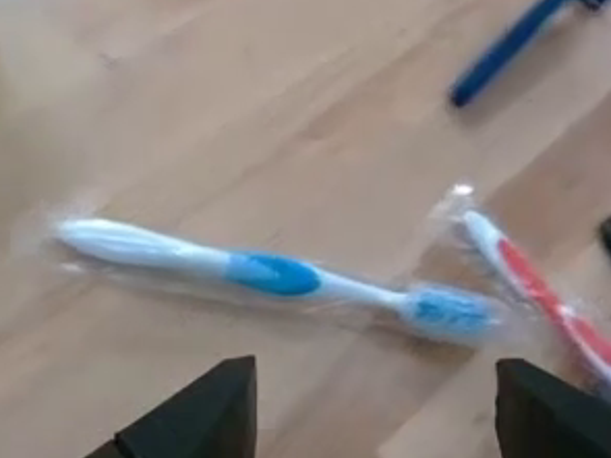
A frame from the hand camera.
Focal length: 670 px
Query: Work out how far the spot at pixel x=394, y=156 is from the camera's viewpoint.
Options: 0.065m | 0.136m | 0.286m
Result: 0.286m
Query: Is the wrapped blue toothbrush at x=266, y=276 less than 0.58m away from where the picture was taken?
Options: No | Yes
Result: Yes
Query: Checking: how far is the spot at pixel x=48, y=67 from my camera right now?
Options: 0.263m | 0.478m
Result: 0.263m
Query: Please report the distance between the lens and the spot at pixel x=562, y=36.
Options: 0.667m | 0.335m | 0.168m
Result: 0.335m
Query: Which is closer to where the photo was taken from, the spot at pixel x=197, y=3 or the spot at pixel x=216, y=359?
Options: the spot at pixel x=197, y=3 | the spot at pixel x=216, y=359
Result: the spot at pixel x=216, y=359
